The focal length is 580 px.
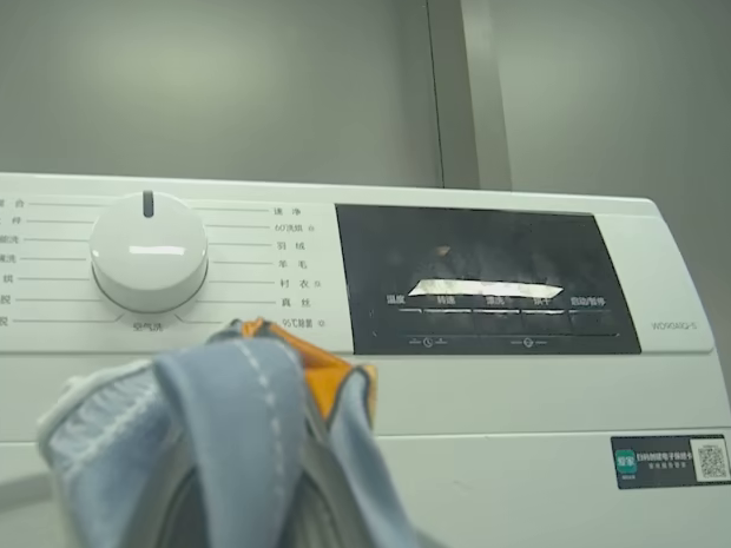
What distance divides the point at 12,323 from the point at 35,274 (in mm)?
23

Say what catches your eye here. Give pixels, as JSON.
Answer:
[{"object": "grey wall panel", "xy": [171, 27]}]

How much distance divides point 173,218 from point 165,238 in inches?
0.43

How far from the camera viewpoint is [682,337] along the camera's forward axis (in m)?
0.323

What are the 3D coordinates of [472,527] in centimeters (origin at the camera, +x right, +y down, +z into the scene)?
(4.5, 11.0, 26.1)

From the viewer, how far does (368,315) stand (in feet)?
0.895

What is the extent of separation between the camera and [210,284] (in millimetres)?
253

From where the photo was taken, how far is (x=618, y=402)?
301 millimetres

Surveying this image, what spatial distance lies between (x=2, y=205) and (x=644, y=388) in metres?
0.312

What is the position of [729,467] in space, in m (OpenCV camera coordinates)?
(0.175, 0.095, 0.312)

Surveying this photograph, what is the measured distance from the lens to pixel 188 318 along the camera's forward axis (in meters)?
0.243

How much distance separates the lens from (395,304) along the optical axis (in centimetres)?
27.9

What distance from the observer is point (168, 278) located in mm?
232

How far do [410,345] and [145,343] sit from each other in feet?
0.390

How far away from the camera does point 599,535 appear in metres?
0.281
